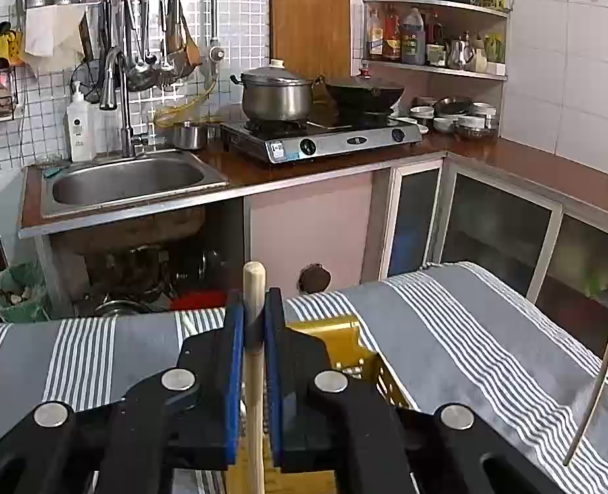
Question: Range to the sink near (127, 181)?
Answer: The depth at the sink near (127, 181) is 113.1cm.

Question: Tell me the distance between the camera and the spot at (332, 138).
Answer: The camera is separated from the spot at (332, 138) by 129.4cm.

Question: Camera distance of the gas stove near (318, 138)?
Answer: The distance from the camera to the gas stove near (318, 138) comes out to 126.6cm.

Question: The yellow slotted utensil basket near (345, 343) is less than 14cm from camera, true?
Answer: No

